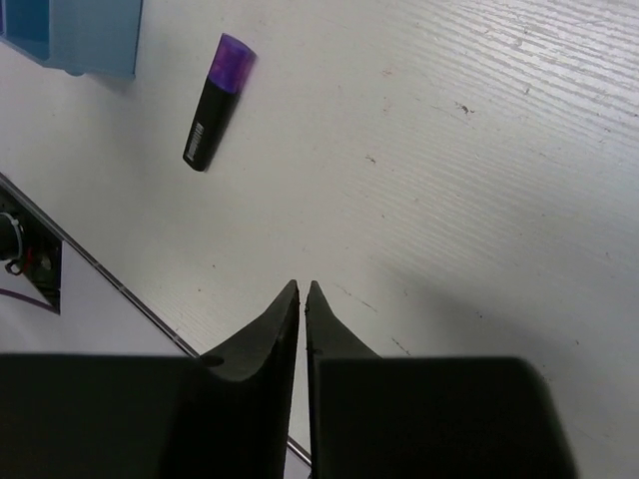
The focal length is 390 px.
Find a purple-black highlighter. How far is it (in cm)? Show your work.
Location: (234, 60)
Edges: (195, 169), (240, 42)
Apparent size = √((240 - 195)² + (169 - 42)²) = 135 px
True size ≈ 10.4 cm
Distance = focal length × true size / apparent size = 390 × 10.4 / 135 = 30.0 cm
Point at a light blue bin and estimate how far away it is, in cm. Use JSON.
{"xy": [78, 37], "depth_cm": 30.3}
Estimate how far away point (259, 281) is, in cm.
32.3
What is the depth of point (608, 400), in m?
0.204
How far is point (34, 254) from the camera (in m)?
0.536
